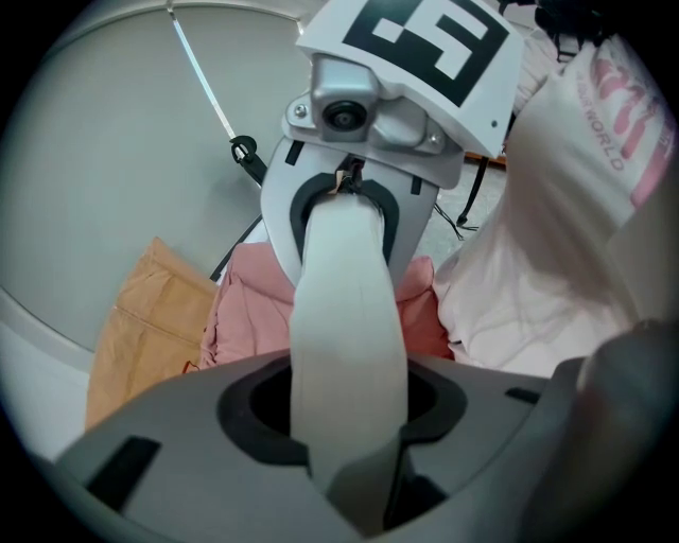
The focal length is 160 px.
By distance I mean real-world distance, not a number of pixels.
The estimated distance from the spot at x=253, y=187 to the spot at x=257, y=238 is 41 cm.
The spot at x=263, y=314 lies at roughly 35 cm from the camera.
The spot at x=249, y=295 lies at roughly 35 cm from the camera.
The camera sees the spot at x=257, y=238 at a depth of 109 cm.
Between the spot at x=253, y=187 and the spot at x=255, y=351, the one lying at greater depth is the spot at x=253, y=187.
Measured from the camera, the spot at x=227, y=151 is 79 cm away.
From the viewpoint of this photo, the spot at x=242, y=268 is 35 cm away.
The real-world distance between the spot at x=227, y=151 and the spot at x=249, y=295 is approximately 111 cm.
